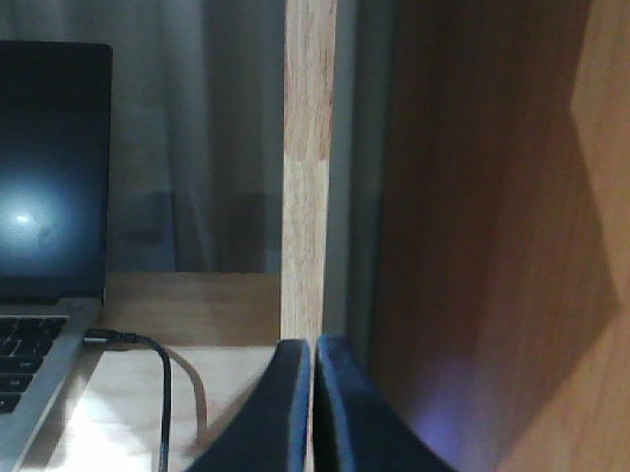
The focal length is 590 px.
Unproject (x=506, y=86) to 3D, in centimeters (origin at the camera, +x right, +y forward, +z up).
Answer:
(12.8, 39.7, 10.1)

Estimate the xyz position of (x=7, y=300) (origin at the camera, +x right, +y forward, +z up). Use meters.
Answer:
(-0.251, 0.481, -0.052)

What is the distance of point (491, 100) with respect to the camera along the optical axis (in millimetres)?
419

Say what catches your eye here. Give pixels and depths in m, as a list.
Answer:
- brown side panel (501,240): 0.408 m

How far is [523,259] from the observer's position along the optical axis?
0.38 m

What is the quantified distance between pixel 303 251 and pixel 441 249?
313 millimetres

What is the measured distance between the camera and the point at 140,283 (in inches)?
22.36

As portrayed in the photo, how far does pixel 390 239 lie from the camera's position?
0.69m

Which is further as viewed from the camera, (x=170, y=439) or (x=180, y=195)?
(x=180, y=195)

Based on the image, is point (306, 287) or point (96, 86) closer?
point (306, 287)

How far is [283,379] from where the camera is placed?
0.312 feet

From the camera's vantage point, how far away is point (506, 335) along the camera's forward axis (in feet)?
1.31

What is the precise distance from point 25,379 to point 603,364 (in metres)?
0.34

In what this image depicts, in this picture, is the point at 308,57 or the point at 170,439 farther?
the point at 170,439

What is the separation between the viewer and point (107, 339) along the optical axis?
1.503 ft

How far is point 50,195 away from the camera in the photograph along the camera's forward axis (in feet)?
1.63

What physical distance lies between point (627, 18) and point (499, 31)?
0.12m

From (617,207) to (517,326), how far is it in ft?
0.38
